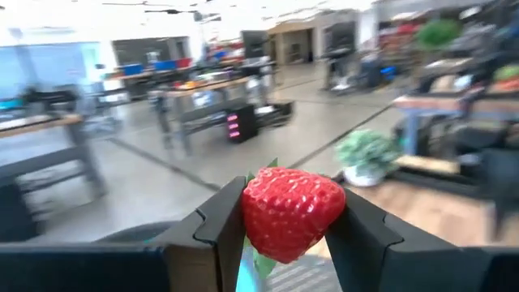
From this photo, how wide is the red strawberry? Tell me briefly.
A gripper closing on the red strawberry needs an opening of about 3.0cm.
